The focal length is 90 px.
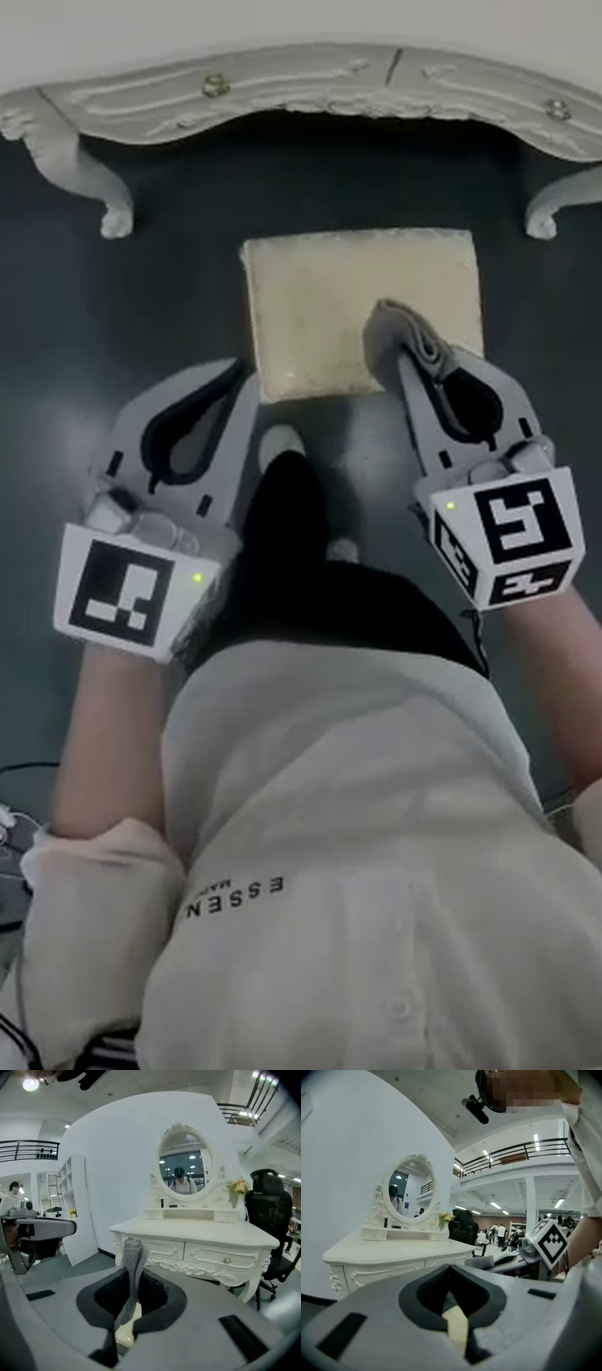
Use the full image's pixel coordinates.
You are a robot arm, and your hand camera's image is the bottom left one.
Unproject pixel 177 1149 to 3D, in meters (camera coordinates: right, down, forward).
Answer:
(0.263, -0.626, 0.671)

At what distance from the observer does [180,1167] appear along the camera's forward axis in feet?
2.34

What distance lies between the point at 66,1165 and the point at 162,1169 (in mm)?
1721

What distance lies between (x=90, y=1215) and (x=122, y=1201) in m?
0.81

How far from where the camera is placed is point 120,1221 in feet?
3.58

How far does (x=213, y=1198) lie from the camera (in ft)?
2.06

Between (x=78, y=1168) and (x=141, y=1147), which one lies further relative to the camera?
(x=78, y=1168)

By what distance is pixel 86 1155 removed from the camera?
3.569ft

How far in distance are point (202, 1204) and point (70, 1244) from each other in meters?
1.78

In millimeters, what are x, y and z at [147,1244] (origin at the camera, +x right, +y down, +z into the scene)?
(-16, 131, 478)

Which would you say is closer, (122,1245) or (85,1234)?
(122,1245)

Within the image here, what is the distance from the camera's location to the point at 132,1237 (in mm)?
498

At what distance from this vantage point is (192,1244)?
39.3cm

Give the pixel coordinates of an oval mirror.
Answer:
[185, 1167]

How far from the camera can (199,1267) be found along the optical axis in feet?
1.30

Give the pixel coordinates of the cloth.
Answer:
(133,1257)

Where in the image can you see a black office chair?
(267, 1211)

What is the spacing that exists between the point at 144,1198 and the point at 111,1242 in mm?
876

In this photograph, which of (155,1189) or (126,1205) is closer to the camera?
(155,1189)

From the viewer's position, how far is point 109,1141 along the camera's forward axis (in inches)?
34.20
